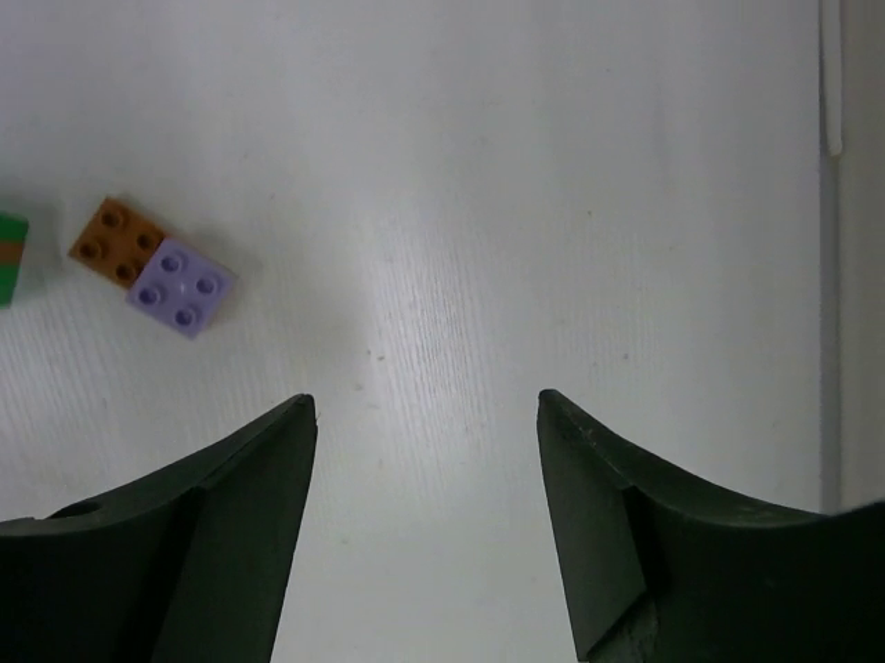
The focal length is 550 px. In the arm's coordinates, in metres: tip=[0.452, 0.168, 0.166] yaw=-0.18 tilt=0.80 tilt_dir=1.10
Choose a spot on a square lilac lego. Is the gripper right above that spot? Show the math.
Square lilac lego: pixel (180, 289)
Where the gripper would land: (358, 344)
Offset right in the image: about -0.077 m
Offset up in the image: about 0.031 m
Image right, in the arm's axes = (cos(yaw), sin(yaw)) = (cos(-0.18), sin(-0.18)) = (0.984, -0.179)
Image up, in the arm's axes = (-sin(yaw), cos(yaw)) = (0.179, 0.984)
Move = offset right * image right + offset up * image up = -0.077 * (0.984, -0.179) + 0.031 * (0.179, 0.984) = (-0.070, 0.044) m
New position = tip + move = (0.452, 0.168) + (-0.070, 0.044) = (0.382, 0.212) m
Length of the move = sqrt((-0.070)^2 + 0.044^2) = 0.083 m
Lined up (within 0.02 m)? 0.083 >= 0.02, so no
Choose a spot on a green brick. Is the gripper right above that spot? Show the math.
Green brick: pixel (14, 227)
Where the gripper would land: (358, 344)
Offset right in the image: about -0.144 m
Offset up in the image: about 0.057 m
Image right, in the arm's axes = (cos(yaw), sin(yaw)) = (cos(-0.18), sin(-0.18)) = (0.984, -0.179)
Image up, in the arm's axes = (-sin(yaw), cos(yaw)) = (0.179, 0.984)
Move = offset right * image right + offset up * image up = -0.144 * (0.984, -0.179) + 0.057 * (0.179, 0.984) = (-0.131, 0.082) m
New position = tip + move = (0.452, 0.168) + (-0.131, 0.082) = (0.321, 0.250) m
Length of the move = sqrt((-0.131)^2 + 0.082^2) = 0.155 m
Lined up (within 0.02 m)? 0.155 >= 0.02, so no
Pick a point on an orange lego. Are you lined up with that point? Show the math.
Orange lego: pixel (118, 242)
Where the gripper would land: (358, 344)
Offset right in the image: about -0.105 m
Offset up in the image: about 0.051 m
Image right, in the arm's axes = (cos(yaw), sin(yaw)) = (cos(-0.18), sin(-0.18)) = (0.984, -0.179)
Image up, in the arm's axes = (-sin(yaw), cos(yaw)) = (0.179, 0.984)
Move = offset right * image right + offset up * image up = -0.105 * (0.984, -0.179) + 0.051 * (0.179, 0.984) = (-0.094, 0.069) m
New position = tip + move = (0.452, 0.168) + (-0.094, 0.069) = (0.358, 0.237) m
Length of the move = sqrt((-0.094)^2 + 0.069^2) = 0.117 m
Lined up (within 0.02 m)? 0.117 >= 0.02, so no
